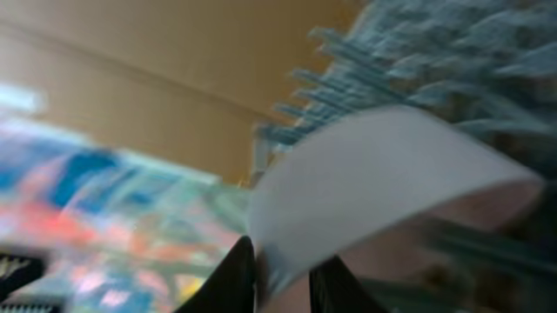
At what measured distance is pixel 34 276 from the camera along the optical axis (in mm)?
171

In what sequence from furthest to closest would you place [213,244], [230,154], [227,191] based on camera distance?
[213,244]
[227,191]
[230,154]

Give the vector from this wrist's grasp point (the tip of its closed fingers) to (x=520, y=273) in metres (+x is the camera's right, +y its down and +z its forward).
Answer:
(0.126, 0.026, 0.049)

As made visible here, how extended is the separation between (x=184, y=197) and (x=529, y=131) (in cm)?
70.8

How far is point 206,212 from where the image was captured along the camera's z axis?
779 millimetres

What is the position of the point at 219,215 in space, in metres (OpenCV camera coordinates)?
(-0.157, 0.167, 0.789)

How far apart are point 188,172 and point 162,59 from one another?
10.99 inches

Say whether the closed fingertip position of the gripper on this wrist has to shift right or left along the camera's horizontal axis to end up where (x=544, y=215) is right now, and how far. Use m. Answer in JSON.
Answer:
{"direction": "right", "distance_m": 0.135}

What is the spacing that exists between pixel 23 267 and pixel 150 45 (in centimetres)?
41.0

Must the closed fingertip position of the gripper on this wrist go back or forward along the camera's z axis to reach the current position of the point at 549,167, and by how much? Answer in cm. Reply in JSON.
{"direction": "forward", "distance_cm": 5.3}

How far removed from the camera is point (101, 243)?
0.866 m

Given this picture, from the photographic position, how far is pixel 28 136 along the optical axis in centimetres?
59.7

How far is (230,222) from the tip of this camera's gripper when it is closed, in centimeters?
74.4

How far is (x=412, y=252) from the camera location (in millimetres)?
137

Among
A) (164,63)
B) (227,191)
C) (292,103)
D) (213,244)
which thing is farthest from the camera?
(213,244)

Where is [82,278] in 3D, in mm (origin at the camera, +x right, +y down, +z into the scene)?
(-694, 442, 1001)

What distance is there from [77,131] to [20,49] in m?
0.174

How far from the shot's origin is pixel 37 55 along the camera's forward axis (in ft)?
1.598

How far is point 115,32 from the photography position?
0.468 meters

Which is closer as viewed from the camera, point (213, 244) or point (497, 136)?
point (497, 136)

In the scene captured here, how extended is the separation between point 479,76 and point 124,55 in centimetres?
52.1

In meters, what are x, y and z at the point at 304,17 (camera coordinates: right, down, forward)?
(0.046, -0.225, 0.460)

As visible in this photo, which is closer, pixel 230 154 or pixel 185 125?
pixel 185 125

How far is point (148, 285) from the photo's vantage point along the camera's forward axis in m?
1.048

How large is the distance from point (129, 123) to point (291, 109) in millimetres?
377

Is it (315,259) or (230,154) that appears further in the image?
(230,154)

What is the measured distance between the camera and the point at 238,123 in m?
0.592
